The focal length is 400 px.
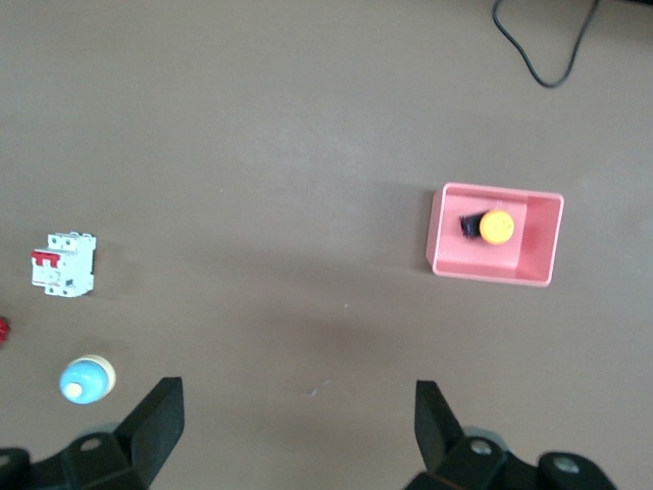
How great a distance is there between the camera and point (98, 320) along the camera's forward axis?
1.805 feet

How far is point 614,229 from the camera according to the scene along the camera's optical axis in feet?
1.759

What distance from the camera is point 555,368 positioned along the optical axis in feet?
1.832

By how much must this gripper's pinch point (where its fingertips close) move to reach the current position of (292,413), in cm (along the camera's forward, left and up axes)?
(40.2, 4.2, -18.1)

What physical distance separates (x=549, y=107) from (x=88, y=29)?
0.612 meters

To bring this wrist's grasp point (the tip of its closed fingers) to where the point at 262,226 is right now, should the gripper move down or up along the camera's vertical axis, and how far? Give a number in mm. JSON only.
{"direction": "up", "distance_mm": 87}

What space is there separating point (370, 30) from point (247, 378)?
0.500m

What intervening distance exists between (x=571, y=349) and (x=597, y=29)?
430mm

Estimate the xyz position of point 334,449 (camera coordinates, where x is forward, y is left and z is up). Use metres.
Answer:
(0.572, -0.007, -0.296)

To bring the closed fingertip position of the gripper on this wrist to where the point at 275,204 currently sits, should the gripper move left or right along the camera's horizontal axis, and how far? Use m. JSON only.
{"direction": "left", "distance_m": 0.061}

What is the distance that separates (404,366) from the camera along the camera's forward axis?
0.558m

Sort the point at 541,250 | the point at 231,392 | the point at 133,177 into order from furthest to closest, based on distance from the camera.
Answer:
the point at 231,392 > the point at 133,177 > the point at 541,250

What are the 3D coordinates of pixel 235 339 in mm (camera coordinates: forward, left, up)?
(553, 132, -130)

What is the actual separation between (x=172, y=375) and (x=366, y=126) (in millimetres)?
439

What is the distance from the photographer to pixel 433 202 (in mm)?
529

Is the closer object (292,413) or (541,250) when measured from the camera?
(541,250)

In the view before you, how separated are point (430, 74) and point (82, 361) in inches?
24.00

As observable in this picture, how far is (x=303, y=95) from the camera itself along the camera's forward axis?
51.6 centimetres

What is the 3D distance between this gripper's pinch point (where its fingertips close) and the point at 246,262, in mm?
393

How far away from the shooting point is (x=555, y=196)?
0.461 metres

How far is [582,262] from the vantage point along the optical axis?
0.541 metres

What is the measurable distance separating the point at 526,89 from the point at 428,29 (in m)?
0.152

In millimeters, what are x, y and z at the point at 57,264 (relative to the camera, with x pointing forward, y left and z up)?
(473, 328, -22)

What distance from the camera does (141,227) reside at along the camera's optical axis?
0.535m

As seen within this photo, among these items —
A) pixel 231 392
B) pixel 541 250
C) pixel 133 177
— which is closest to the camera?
pixel 541 250

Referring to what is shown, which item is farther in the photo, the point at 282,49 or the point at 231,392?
the point at 231,392

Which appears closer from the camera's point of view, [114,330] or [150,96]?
[150,96]
